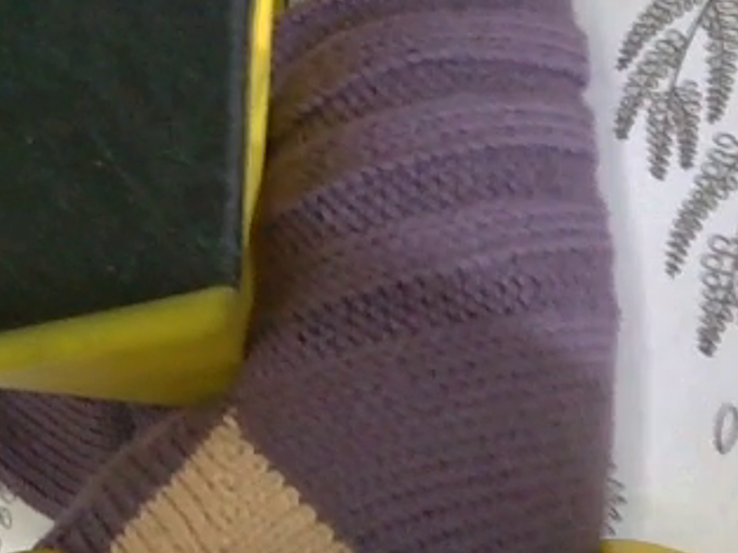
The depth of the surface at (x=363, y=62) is 95 millimetres.
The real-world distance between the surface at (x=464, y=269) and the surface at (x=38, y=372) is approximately 42 millimetres.
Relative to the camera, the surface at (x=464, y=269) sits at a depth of 91 millimetres.
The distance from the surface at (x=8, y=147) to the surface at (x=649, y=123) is 80 millimetres.
